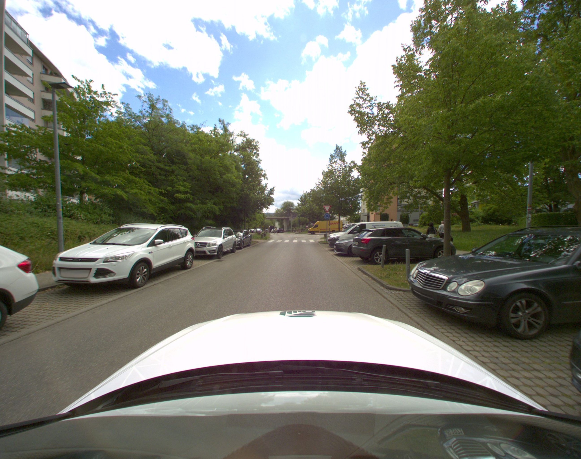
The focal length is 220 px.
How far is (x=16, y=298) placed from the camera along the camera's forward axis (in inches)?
130

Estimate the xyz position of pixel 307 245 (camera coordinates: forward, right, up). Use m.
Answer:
(19.69, 1.18, -1.54)

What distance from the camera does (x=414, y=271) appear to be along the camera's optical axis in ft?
14.3

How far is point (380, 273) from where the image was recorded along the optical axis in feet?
22.1

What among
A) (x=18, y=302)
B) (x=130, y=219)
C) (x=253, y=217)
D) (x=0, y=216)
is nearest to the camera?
(x=18, y=302)

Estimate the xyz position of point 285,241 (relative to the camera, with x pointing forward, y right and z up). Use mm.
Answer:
(25610, -1081, -1520)

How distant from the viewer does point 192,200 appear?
57.8 feet

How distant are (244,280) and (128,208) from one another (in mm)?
12979

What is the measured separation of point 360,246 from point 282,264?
342cm

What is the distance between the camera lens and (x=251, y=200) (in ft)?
64.3

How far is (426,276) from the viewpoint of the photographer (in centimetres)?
381

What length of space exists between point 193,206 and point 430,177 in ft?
60.9

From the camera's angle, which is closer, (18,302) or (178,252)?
(18,302)

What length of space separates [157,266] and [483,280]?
7576 millimetres

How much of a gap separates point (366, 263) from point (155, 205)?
15.2m

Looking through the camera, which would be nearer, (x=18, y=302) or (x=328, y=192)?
(x=18, y=302)

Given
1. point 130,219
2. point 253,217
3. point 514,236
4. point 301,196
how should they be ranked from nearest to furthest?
1. point 514,236
2. point 130,219
3. point 253,217
4. point 301,196

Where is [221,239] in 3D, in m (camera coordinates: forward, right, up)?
(11.94, -4.02, -0.62)

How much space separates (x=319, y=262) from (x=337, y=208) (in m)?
12.8

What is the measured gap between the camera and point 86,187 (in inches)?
426

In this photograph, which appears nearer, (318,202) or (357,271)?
(357,271)

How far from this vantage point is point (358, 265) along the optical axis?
8682mm

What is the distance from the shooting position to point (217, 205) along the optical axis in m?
19.8
